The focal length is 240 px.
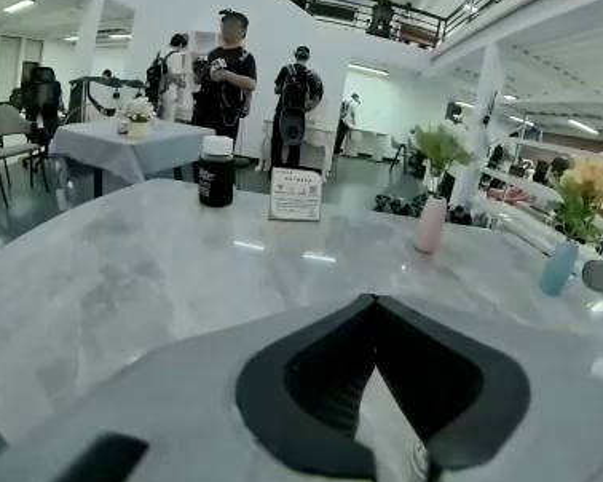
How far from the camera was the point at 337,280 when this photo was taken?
40.7cm

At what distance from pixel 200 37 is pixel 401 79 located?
12.920 ft

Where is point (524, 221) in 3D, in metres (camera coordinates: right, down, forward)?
(2.230, -0.074, 1.805)

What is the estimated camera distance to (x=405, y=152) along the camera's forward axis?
4516 millimetres

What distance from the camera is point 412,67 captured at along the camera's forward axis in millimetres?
3638

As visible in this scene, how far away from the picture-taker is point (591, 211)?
0.248m

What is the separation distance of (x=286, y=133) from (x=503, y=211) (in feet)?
8.991

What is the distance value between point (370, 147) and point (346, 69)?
2135 mm

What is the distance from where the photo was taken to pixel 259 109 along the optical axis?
316.7 centimetres

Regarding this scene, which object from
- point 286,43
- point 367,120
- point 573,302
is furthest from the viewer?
point 367,120

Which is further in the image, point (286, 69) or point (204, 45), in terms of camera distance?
point (204, 45)

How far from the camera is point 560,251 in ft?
1.018

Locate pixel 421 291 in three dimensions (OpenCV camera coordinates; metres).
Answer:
(0.198, 0.094, 0.384)

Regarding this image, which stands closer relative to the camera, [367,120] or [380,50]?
[380,50]

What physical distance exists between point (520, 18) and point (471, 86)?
3.204 metres

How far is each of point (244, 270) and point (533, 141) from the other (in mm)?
2478

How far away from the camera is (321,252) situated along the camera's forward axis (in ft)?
1.555

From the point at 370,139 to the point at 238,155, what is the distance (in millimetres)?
2881

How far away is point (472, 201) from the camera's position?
8.186ft

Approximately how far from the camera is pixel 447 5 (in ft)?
8.895

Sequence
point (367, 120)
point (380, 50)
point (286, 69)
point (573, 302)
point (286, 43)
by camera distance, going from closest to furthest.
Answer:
point (573, 302) → point (286, 69) → point (286, 43) → point (380, 50) → point (367, 120)

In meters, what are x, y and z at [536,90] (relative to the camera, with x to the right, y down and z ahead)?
(4.138, -2.555, 2.379)
